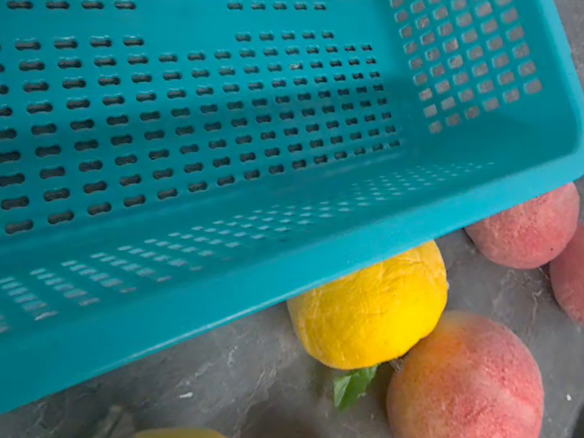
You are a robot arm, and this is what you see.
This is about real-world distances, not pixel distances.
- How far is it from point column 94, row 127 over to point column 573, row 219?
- 11.0 inches
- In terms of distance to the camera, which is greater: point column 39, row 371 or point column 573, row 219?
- point column 573, row 219
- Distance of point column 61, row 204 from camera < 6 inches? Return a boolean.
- false
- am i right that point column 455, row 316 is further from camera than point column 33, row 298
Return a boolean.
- true
